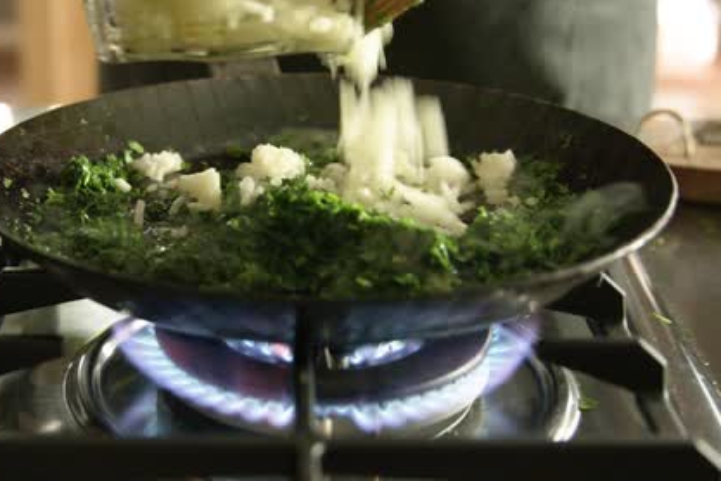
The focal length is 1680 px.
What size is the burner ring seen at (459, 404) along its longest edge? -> Roughly 187mm
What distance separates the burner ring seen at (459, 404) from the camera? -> Roughly 605mm
